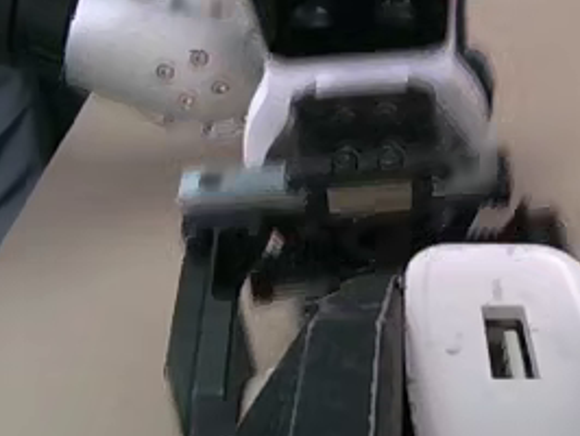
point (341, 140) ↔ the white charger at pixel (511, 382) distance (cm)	12
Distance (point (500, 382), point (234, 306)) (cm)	12
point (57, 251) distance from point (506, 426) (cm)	24
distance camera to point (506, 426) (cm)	8
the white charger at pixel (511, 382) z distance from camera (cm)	8
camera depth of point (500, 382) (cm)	8
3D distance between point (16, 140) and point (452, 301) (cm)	93
